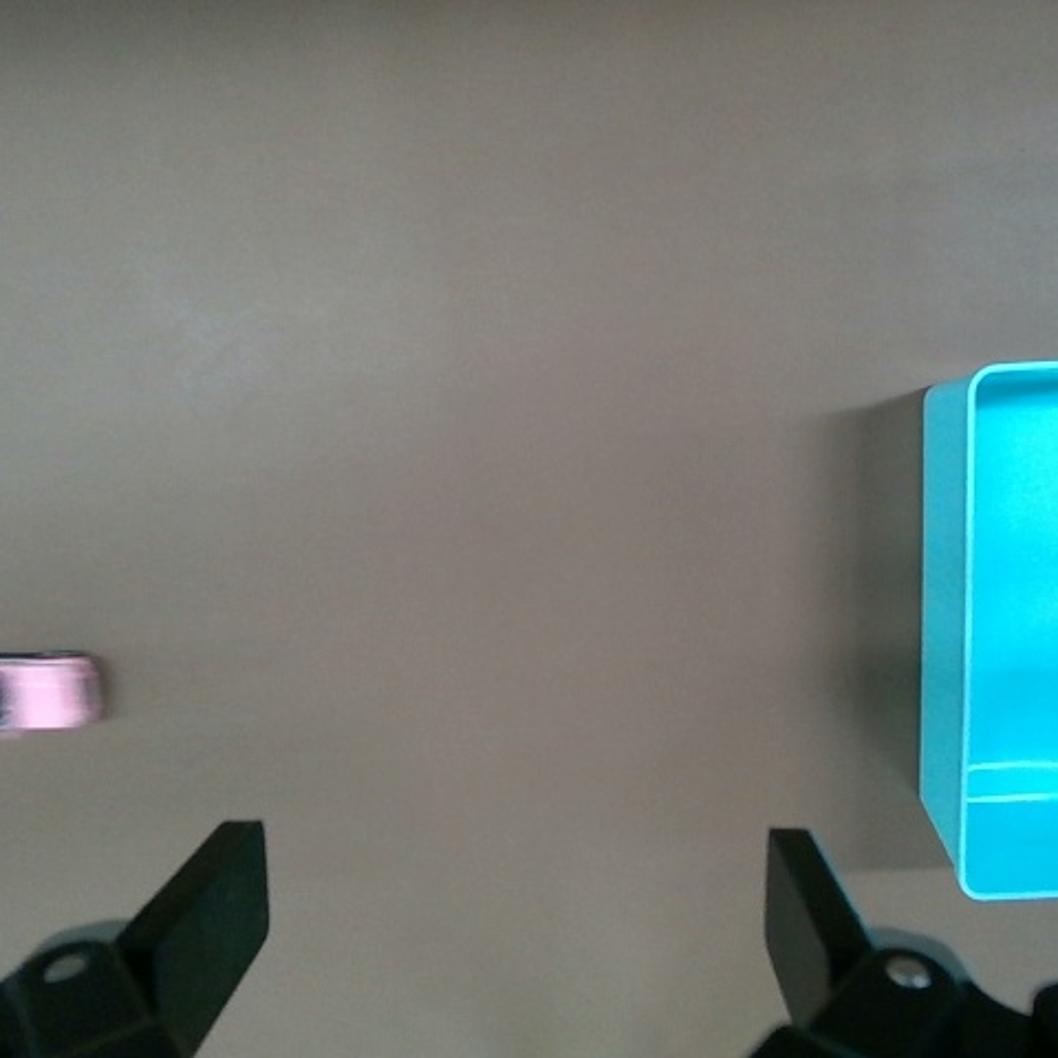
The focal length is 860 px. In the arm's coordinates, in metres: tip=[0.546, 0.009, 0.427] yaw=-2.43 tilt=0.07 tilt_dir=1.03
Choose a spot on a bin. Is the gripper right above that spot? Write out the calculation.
Bin: pixel (942, 618)
Spot straight below the gripper: (598, 533)
Error right in the image: about 0.217 m
Error up in the image: about -0.050 m
Image right, in the arm's axes = (cos(yaw), sin(yaw)) = (cos(-2.43), sin(-2.43)) = (-0.757, -0.653)
Image up, in the arm's axes = (-sin(yaw), cos(yaw)) = (0.653, -0.757)
Move = error right * image right + error up * image up = 0.217 * (-0.757, -0.653) + (-0.050) * (0.653, -0.757) = (-0.197, -0.104) m
New position = tip + move = (0.546, 0.009) + (-0.197, -0.104) = (0.349, -0.095) m
Distance to move = sqrt((-0.197)^2 + (-0.104)^2) = 0.223 m
Lined up (within 0.02 m)? 0.223 >= 0.02, so no
